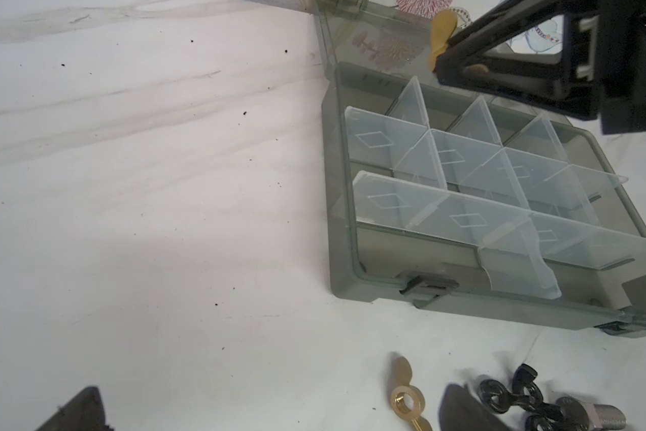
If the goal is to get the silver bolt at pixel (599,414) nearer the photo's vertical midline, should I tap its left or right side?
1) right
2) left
1

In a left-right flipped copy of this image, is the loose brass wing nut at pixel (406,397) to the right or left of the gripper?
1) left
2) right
1

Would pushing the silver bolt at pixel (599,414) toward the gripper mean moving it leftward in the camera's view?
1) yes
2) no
1

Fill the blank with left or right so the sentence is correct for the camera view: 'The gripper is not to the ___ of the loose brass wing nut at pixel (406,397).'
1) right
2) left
1

